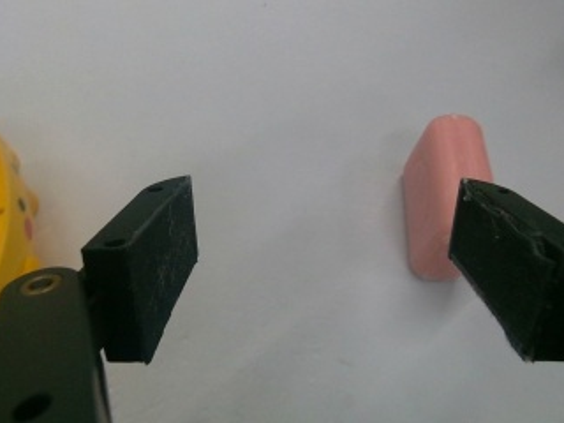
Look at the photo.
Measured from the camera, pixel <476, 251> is 0.094 m away.
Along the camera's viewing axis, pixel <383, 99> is 0.276 m out.
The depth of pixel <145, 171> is 0.231 m.
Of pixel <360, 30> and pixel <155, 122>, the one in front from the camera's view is pixel <155, 122>.
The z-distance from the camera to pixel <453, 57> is 0.306 m.
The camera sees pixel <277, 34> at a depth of 0.309 m.
